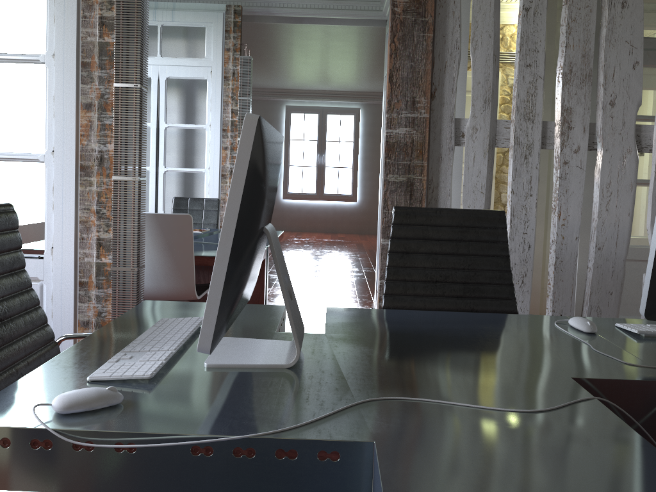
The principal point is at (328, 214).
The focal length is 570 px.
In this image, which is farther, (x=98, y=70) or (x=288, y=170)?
(x=288, y=170)

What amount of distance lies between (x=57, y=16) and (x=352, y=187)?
31.9 ft

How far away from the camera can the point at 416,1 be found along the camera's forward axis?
2.33m

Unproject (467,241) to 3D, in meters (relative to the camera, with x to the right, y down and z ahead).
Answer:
(0.51, 0.10, 2.08)

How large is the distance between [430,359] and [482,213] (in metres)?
0.99

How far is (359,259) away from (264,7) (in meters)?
3.83

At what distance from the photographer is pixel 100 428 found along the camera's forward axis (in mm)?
830

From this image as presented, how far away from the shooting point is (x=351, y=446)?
2.70 ft

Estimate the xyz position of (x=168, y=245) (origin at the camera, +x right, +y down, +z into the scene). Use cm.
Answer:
(-81, 16, 287)

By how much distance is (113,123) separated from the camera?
8.00ft

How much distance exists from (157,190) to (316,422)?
199 inches

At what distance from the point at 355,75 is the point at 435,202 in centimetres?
809

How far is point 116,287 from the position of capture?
97.5 inches

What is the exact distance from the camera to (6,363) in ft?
4.19

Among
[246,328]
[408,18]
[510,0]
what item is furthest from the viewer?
[510,0]

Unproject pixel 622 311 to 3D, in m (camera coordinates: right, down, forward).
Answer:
(2.06, 0.68, 3.97)

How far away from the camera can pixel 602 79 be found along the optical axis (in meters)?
2.38

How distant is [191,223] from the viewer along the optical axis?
2.85m

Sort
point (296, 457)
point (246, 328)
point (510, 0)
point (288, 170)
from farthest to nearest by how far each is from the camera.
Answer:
point (288, 170) > point (510, 0) > point (246, 328) > point (296, 457)

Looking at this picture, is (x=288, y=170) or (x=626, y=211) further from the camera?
(x=288, y=170)

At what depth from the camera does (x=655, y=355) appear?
4.28ft

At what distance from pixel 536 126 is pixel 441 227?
2.29 ft

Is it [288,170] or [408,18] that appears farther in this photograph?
[288,170]
